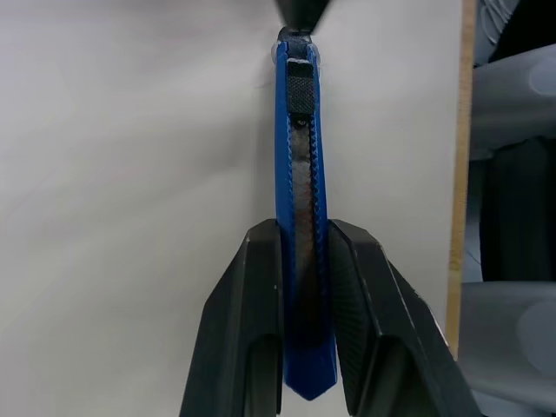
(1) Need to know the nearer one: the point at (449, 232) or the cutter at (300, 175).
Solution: cutter at (300, 175)
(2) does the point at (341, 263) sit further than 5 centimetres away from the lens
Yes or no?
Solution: Yes
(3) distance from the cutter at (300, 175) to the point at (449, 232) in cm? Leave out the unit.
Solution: 7.0
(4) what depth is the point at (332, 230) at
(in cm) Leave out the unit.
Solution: 8.9
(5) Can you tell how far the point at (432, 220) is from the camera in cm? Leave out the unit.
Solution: 13.1
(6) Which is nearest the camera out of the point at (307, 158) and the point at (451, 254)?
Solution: point at (307, 158)
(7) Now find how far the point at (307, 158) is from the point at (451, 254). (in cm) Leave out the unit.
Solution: 7.0
